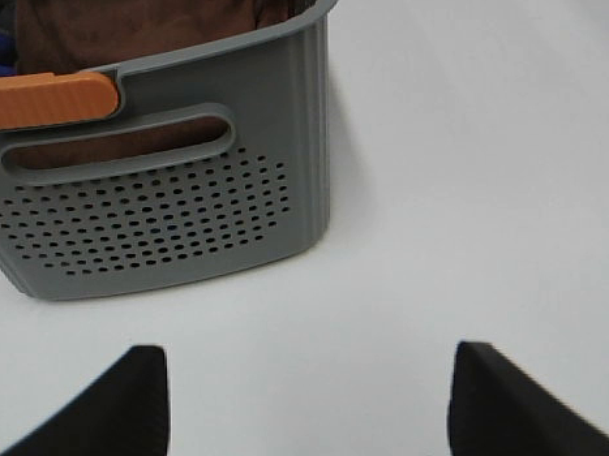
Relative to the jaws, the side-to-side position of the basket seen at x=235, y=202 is 4 cm to the left.
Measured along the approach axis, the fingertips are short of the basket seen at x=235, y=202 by 28 cm.
